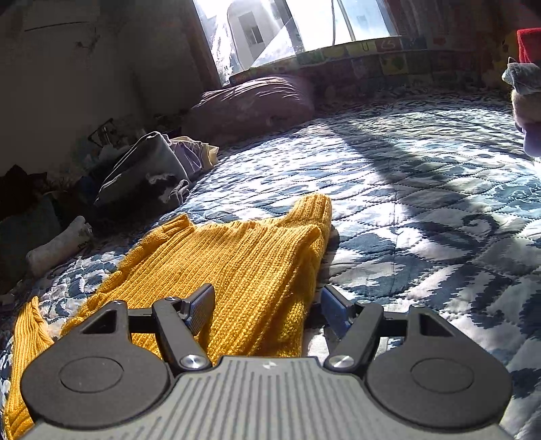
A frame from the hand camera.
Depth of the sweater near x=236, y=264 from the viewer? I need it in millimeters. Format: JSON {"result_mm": 179}
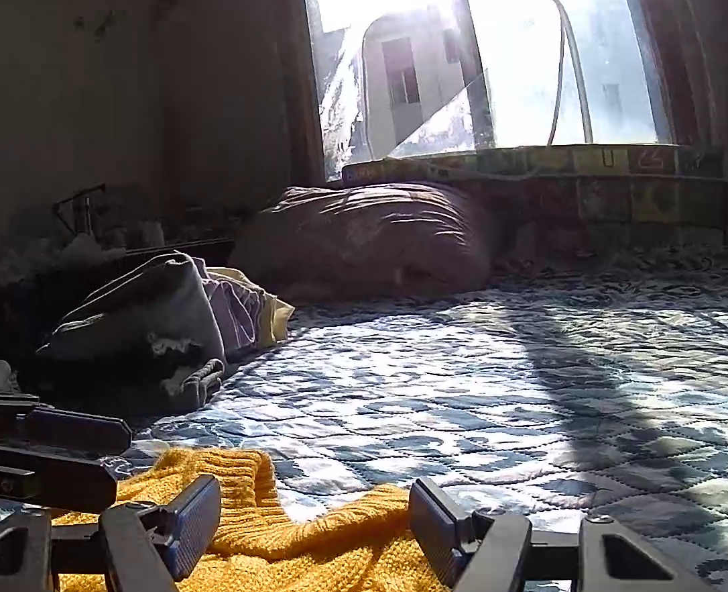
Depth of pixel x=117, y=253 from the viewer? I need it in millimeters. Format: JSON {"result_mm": 1345}
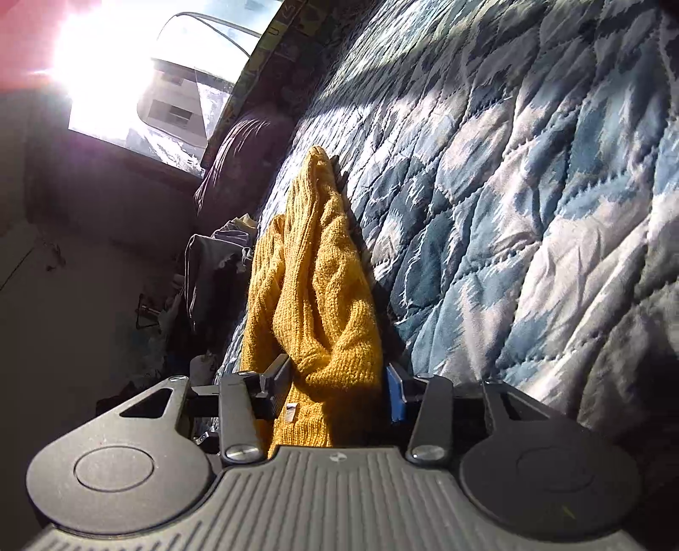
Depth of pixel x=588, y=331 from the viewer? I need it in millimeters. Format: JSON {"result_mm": 71}
